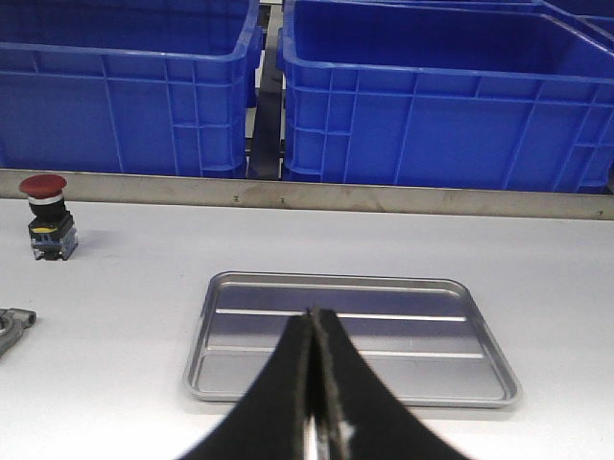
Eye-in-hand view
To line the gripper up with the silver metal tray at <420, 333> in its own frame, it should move 9.2 cm to the right and 15.6 cm down.
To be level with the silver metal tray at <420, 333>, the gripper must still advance 23.8 cm.
